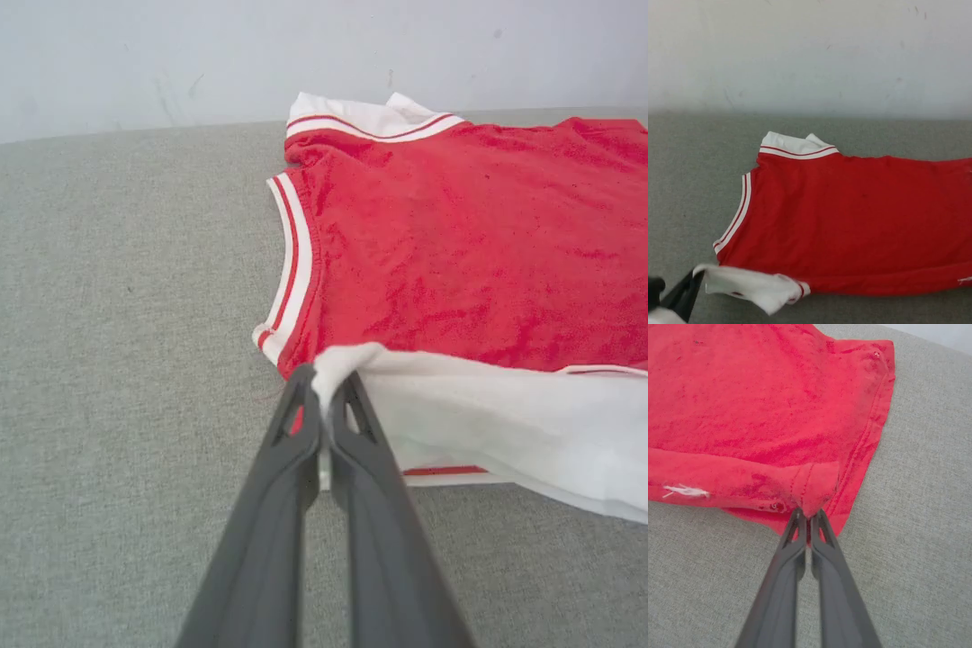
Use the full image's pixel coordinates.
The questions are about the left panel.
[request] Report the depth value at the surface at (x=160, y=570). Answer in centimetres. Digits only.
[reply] 17.6
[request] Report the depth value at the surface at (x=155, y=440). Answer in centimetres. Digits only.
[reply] 20.4
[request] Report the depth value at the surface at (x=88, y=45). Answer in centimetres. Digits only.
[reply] 46.1
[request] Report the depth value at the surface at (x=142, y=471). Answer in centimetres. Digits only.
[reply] 19.6
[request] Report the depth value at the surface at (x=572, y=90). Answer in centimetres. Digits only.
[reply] 58.4
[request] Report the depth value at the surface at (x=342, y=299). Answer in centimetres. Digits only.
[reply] 24.6
